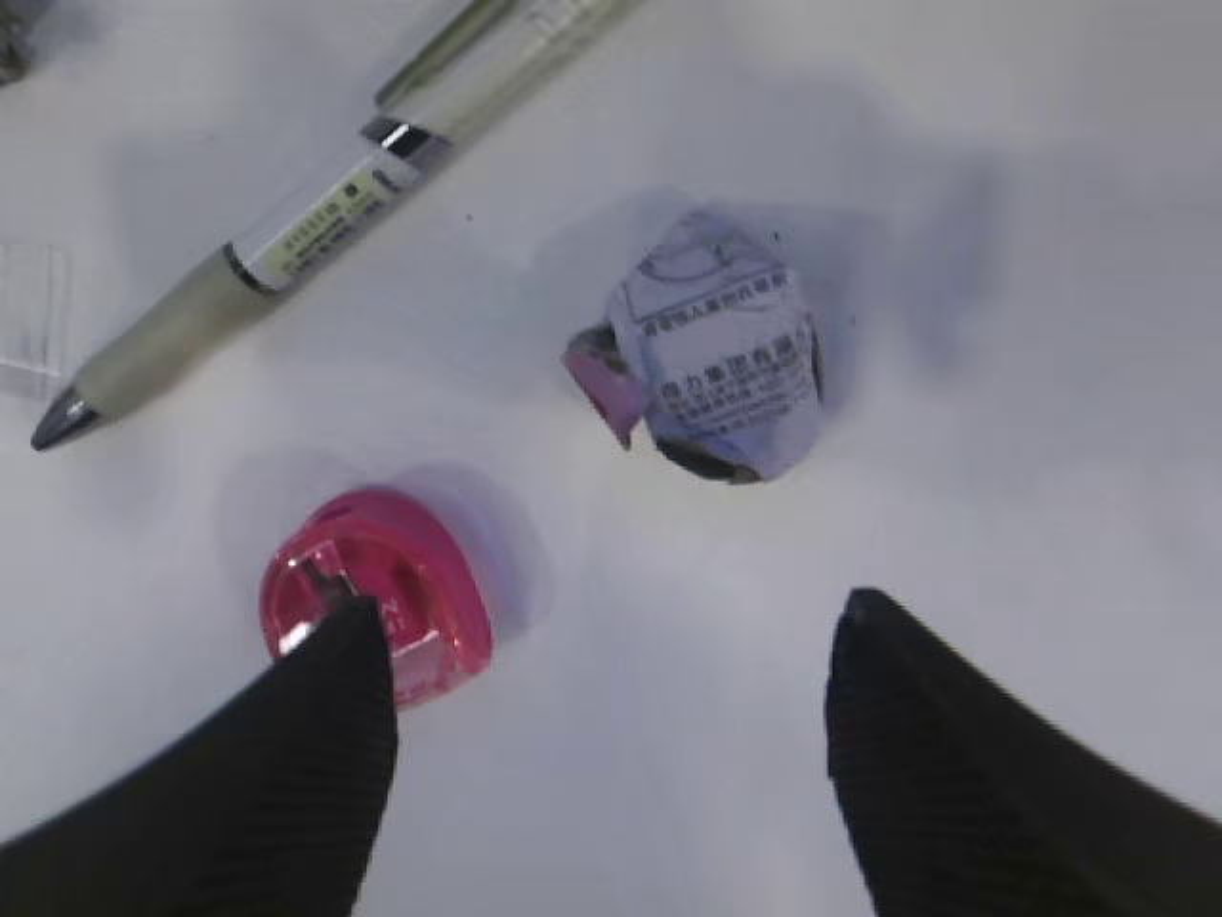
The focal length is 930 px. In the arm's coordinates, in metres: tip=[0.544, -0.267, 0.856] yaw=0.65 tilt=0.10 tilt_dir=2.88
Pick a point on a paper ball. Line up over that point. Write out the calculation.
Paper ball: at (722, 375)
Going straight down, the gripper lands at: (619, 449)
Error right in the image ≈ 0.017 m
Error up in the image ≈ 0.021 m
Image right, in the arm's axes = (cos(yaw), sin(yaw)) = (cos(0.65), sin(0.65)) = (0.796, 0.605)
Image up, in the arm's axes = (-sin(yaw), cos(yaw)) = (-0.605, 0.796)
Move = error right × image right + error up × image up = 0.017 × (0.796, 0.605) + 0.021 × (-0.605, 0.796) = (0.001, 0.027) m
Goal = tip + move = (0.544, -0.267) + (0.001, 0.027) = (0.545, -0.240) m
Distance to move = √(0.001² + 0.027²) = 0.027 m
Lined up already (within 0.02 m)? 0.027 ≥ 0.02, so no
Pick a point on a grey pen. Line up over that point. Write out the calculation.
Grey pen: at (289, 251)
Going straight down, the gripper lands at: (619, 449)
Error right in the image ≈ -0.057 m
Error up in the image ≈ 0.038 m
Image right, in the arm's axes = (cos(yaw), sin(yaw)) = (cos(0.65), sin(0.65)) = (0.796, 0.605)
Image up, in the arm's axes = (-sin(yaw), cos(yaw)) = (-0.605, 0.796)
Move = error right × image right + error up × image up = -0.057 × (0.796, 0.605) + 0.038 × (-0.605, 0.796) = (-0.068, -0.004) m
Goal = tip + move = (0.544, -0.267) + (-0.068, -0.004) = (0.476, -0.271) m
Distance to move = √((-0.068)² + (-0.004)²) = 0.068 m
Lined up already (within 0.02 m)? 0.068 ≥ 0.02, so no
